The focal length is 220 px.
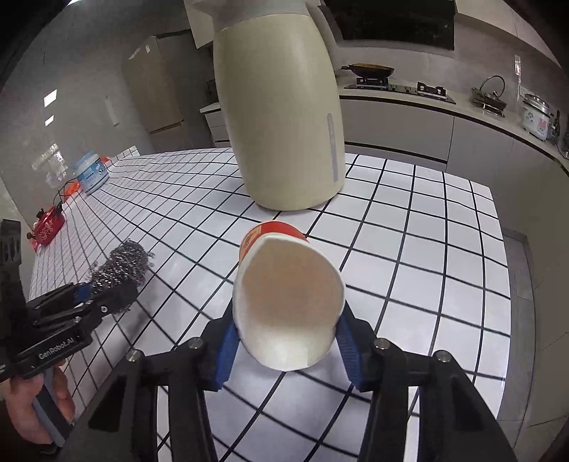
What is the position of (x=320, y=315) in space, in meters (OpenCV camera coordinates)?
(0.017, 0.036, 0.105)

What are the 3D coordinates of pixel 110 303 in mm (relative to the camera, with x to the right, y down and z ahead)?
(-142, 48, 129)

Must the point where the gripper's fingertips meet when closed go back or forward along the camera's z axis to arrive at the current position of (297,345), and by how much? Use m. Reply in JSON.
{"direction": "back", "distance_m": 0.021}

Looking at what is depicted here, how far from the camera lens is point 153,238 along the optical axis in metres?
0.263

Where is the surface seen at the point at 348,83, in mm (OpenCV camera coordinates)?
(456, -1183, 1230)

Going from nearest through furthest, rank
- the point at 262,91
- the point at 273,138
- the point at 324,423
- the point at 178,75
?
the point at 324,423, the point at 262,91, the point at 273,138, the point at 178,75

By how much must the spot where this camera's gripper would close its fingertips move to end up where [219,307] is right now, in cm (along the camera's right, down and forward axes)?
(-5.7, 1.7, 4.4)

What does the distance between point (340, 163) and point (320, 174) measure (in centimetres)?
3.3

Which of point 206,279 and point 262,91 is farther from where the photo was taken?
point 206,279

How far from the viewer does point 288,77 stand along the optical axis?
14.1 cm

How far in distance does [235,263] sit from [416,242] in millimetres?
173

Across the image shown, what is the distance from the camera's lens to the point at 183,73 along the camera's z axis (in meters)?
1.434

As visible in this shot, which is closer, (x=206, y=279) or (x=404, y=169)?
(x=206, y=279)

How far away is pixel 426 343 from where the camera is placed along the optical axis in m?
0.118

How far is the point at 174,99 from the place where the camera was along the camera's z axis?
1501 millimetres

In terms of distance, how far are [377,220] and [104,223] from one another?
51.3 centimetres

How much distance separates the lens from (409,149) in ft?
3.680

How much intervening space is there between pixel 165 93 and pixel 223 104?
2082 millimetres

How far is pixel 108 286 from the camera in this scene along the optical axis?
14.0cm

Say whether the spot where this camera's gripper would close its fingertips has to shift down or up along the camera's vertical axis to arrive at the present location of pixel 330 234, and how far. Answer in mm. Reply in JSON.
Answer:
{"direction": "up", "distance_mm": 46}

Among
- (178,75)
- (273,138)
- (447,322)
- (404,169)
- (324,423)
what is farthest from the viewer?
(178,75)

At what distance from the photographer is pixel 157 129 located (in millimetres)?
1883

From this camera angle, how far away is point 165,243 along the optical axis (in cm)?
24.9

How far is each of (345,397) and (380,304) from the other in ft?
0.238

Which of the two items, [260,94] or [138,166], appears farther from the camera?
[138,166]

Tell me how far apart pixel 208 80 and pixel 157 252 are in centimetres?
238.2

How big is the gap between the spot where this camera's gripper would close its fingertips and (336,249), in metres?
0.083
